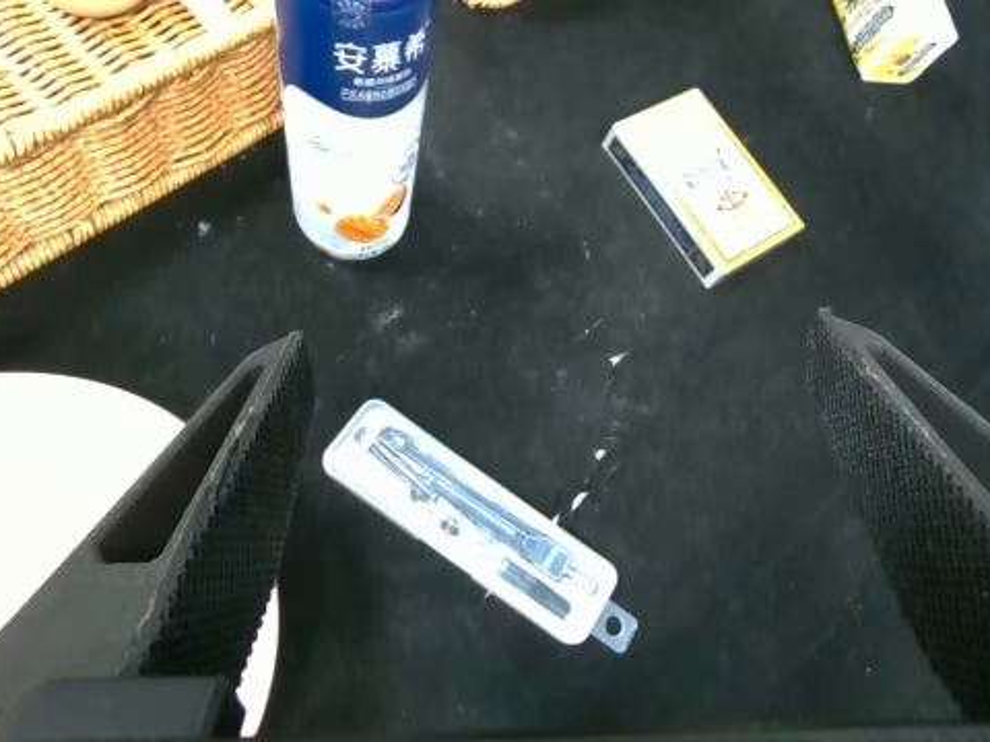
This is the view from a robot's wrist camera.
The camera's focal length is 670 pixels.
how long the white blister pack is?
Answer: 14.4 cm.
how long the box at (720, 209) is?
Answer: 9.6 cm.
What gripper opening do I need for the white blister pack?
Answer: 3.6 cm.
